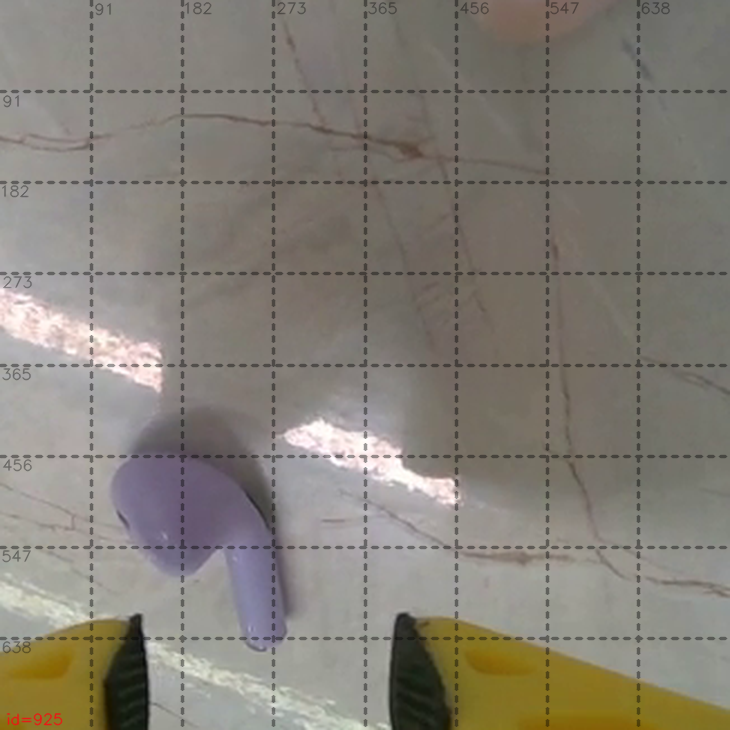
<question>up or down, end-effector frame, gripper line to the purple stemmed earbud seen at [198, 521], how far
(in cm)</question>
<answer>up by 0.3 cm</answer>
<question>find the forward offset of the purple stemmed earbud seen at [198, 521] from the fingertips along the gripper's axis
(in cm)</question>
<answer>2.0 cm</answer>
